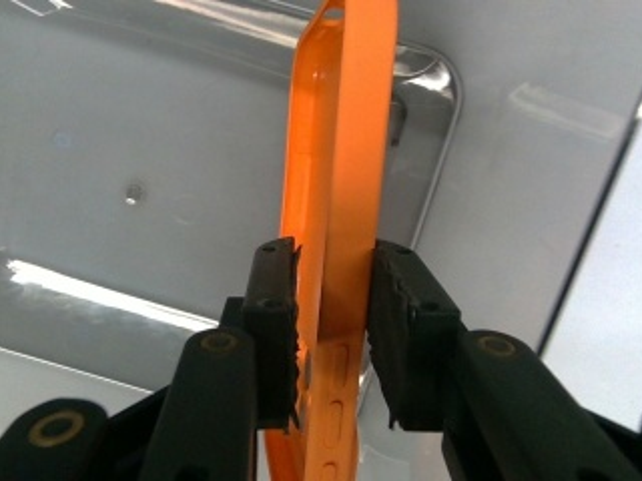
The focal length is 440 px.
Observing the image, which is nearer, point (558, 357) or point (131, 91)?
point (131, 91)

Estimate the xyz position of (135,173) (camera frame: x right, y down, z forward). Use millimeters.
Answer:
(-73, -27, 167)

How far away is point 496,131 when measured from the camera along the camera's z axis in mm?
167

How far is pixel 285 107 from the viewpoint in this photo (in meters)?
0.164

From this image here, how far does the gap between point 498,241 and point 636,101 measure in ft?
0.227

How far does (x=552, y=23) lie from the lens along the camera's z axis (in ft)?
0.530

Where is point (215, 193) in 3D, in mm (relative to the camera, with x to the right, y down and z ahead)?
(-42, -19, 169)

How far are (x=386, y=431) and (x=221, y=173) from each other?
12.9 centimetres

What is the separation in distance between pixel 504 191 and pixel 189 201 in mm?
122

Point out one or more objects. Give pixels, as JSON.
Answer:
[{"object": "clear grey plastic bin", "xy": [65, 151]}]

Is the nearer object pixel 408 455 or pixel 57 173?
pixel 57 173

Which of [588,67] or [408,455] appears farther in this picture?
[408,455]

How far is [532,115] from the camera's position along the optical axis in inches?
6.56

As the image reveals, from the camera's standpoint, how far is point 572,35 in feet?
0.532

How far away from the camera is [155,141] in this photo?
165 millimetres

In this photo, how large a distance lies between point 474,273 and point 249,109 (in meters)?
0.108

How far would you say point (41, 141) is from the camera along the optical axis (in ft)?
0.538

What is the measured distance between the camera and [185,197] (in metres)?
0.169
